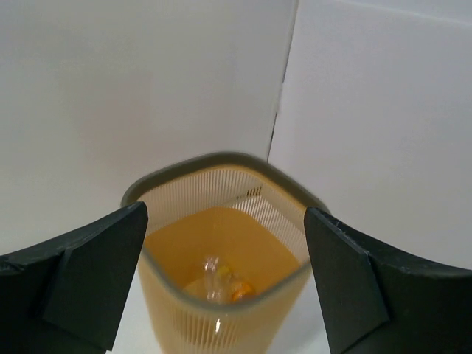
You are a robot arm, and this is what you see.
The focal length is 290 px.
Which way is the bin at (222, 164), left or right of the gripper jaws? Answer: left
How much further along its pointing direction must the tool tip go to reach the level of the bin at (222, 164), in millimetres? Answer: 253
